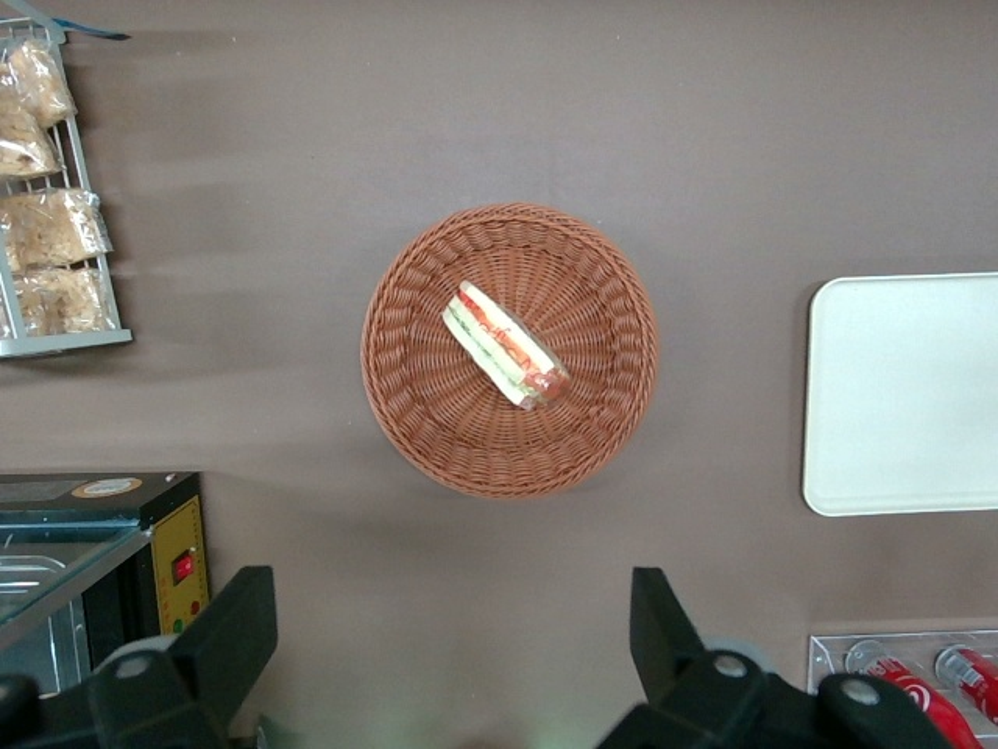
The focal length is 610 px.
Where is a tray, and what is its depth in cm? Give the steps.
Position in the image: (902, 362)
Opposite edges: (900, 276), (900, 512)
Apparent size = 512 - 276 = 236 px
Actual size ≈ 25.6 cm
Distance = focal length × actual size / apparent size = 610 × 25.6 / 236 = 66.2 cm
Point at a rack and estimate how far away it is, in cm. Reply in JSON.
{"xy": [19, 344], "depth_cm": 49.3}
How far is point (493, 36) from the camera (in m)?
0.58
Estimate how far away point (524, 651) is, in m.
0.68
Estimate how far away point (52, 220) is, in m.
0.55
